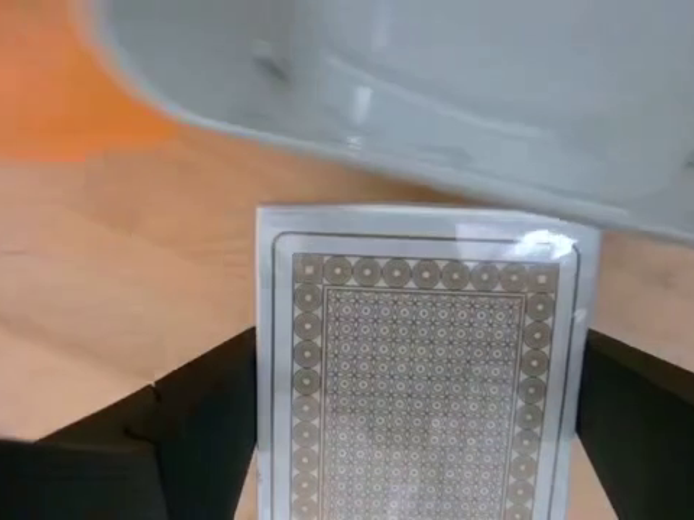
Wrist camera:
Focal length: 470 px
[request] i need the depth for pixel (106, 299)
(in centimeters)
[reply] I'd estimate 16.9 cm.
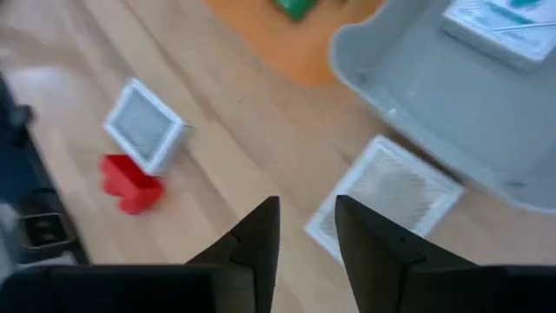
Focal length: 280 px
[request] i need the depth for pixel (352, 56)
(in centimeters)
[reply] I'd estimate 17.5 cm.
